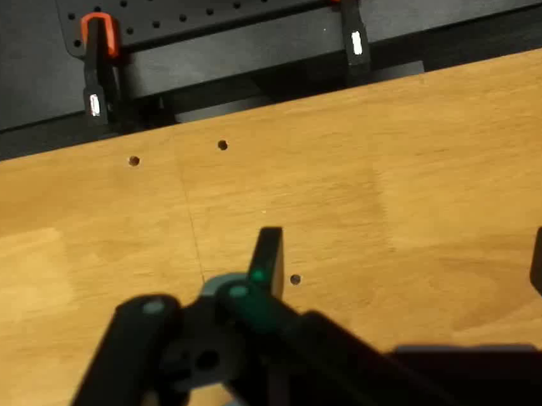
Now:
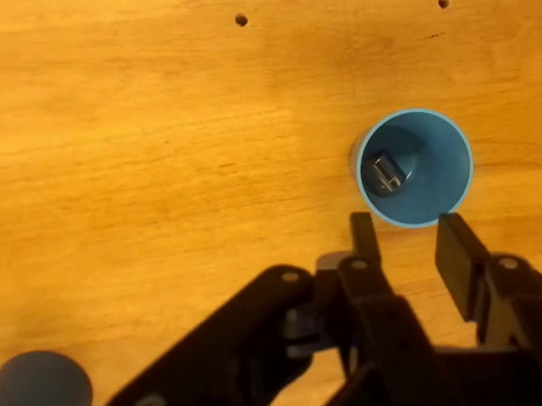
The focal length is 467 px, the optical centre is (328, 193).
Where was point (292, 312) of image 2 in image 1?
on the gripper
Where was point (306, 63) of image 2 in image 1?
hidden
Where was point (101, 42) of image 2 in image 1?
[13, 337]
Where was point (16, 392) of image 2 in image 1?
out of view
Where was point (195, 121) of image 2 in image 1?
hidden
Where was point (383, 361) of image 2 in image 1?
on the gripper
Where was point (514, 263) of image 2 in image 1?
on the gripper
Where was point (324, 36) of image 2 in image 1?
hidden
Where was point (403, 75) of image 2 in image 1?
hidden
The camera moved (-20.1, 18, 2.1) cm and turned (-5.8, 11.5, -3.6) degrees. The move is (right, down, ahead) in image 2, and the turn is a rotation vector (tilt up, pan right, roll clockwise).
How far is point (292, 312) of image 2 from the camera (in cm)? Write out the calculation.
Same point in image 1: it moves with the camera, so can't triangulate
Depth by eye ≈ 11.0 cm
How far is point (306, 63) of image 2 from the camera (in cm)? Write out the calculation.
Same point in image 1: hidden, so can't triangulate
Depth by eye ≈ 36.1 cm
